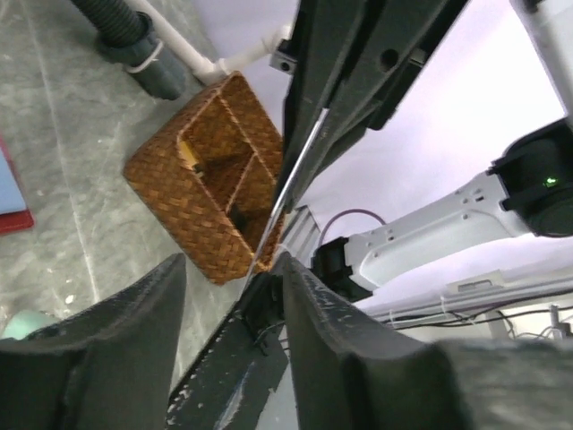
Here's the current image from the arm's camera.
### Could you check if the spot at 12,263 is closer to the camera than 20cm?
No

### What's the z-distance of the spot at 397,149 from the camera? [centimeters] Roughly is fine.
Close to 76cm.

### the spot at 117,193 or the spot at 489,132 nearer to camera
The spot at 117,193 is nearer.

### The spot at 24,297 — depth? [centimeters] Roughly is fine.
About 28cm from the camera.

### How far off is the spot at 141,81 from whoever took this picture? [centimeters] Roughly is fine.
Roughly 47cm from the viewpoint.

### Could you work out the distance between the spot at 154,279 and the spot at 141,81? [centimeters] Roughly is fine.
43cm

